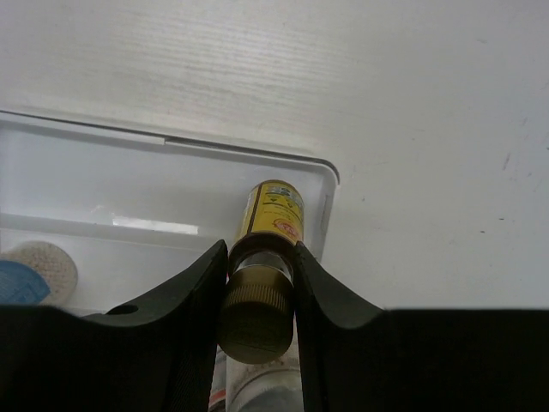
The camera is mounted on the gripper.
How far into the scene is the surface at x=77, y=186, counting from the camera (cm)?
27.1 centimeters
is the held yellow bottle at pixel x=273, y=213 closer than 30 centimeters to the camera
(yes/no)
yes
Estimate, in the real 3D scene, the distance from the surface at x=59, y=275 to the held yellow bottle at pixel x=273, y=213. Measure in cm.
19.6 centimeters
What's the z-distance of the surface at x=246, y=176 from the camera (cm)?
28.5 centimeters
